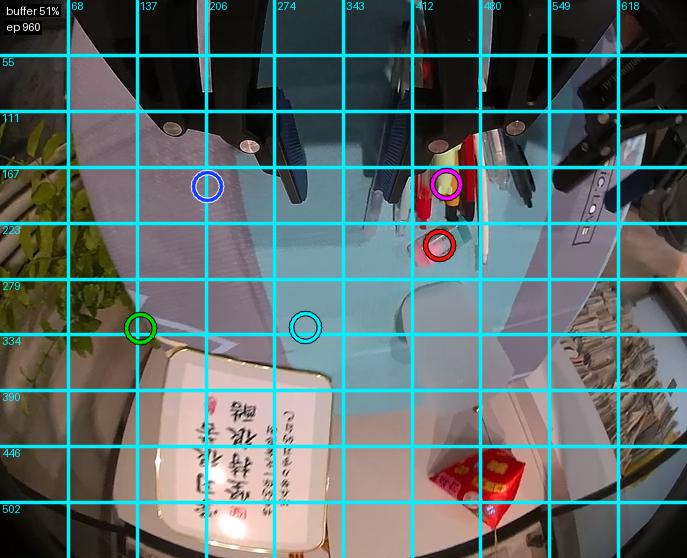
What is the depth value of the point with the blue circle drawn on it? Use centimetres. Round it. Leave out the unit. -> 15
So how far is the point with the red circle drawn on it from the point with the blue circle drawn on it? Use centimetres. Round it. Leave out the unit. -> 17
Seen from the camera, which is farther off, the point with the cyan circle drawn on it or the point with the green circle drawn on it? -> point with the green circle drawn on it
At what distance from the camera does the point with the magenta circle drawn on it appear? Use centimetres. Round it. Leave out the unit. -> 15
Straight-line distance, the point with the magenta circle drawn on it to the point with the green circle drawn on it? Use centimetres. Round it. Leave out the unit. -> 98
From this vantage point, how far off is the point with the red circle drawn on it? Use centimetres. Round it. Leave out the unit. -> 19
